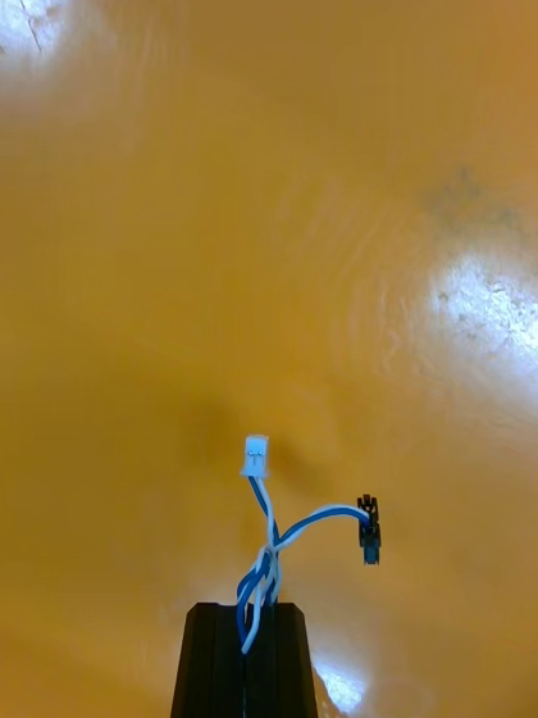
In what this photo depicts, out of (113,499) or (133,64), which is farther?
(113,499)

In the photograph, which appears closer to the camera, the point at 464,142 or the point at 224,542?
the point at 464,142

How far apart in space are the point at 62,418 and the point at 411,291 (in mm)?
88

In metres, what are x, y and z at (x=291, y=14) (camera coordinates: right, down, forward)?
(0.004, -0.069, 0.102)

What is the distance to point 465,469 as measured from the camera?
0.13 metres

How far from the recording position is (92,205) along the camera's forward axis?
0.11 meters

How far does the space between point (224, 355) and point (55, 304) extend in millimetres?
40

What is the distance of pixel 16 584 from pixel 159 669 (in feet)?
0.15

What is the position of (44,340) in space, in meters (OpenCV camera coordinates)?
(-0.052, -0.004, 0.115)

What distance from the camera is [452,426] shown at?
0.413ft

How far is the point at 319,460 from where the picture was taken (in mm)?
126

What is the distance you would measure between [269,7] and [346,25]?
0.62 inches

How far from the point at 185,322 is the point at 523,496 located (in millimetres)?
97

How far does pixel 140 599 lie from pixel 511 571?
0.10m

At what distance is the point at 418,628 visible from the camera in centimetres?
14.0

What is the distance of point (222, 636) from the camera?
0.299 ft

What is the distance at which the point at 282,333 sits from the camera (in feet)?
0.39

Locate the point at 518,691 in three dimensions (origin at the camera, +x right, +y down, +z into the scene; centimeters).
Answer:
(7.3, 9.8, 14.7)

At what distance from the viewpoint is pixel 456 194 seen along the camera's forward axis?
113 millimetres

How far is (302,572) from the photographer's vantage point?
13.4 cm
